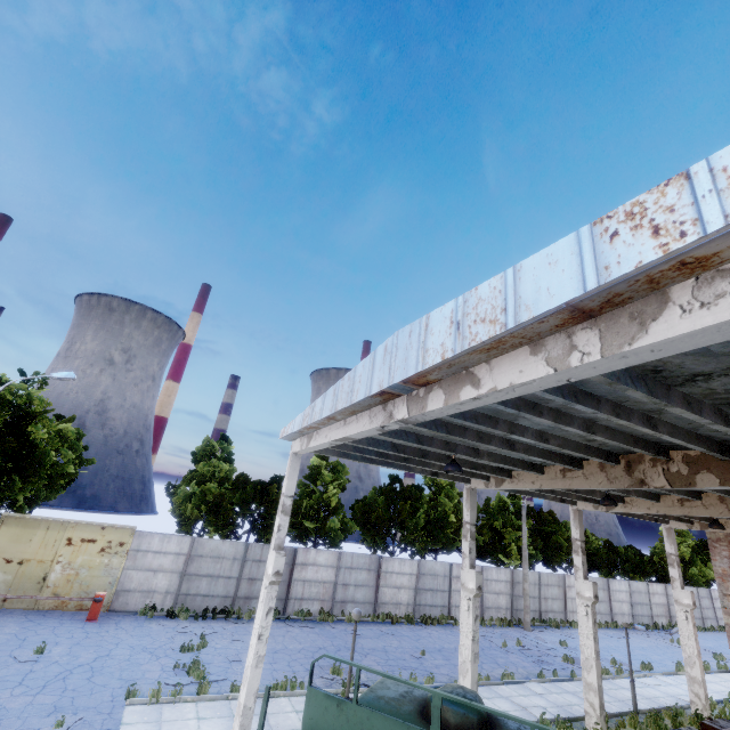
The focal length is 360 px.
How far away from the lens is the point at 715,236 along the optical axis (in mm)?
2289

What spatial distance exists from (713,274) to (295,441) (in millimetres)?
10316

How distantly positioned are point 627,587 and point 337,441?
41.5 metres

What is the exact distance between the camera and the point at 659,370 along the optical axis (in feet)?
15.5

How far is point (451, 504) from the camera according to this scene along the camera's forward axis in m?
31.5

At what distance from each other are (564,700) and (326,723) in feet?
57.1

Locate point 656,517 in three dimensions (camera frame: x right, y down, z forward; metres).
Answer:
(13.34, 6.97, 16.70)

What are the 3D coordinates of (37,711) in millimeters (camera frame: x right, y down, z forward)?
(-8998, 9499, 10016)

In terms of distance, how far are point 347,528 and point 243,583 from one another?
27.4 feet

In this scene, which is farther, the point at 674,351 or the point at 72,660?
the point at 72,660

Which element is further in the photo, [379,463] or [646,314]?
[379,463]

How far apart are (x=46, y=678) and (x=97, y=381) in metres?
79.8

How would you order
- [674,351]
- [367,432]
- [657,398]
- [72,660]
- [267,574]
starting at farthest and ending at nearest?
1. [72,660]
2. [267,574]
3. [367,432]
4. [657,398]
5. [674,351]

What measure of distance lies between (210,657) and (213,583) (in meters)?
6.01

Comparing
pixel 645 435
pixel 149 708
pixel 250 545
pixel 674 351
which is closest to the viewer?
pixel 674 351

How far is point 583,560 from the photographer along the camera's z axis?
50.2 ft

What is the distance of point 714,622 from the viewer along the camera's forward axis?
39.1 metres

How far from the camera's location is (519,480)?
11938 millimetres

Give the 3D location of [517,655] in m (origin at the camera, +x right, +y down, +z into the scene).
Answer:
(8.63, 16.45, 20.69)

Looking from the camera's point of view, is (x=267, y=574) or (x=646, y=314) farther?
(x=267, y=574)

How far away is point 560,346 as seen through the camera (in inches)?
138

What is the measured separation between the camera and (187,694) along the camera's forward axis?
11930mm

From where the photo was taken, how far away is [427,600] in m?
25.7
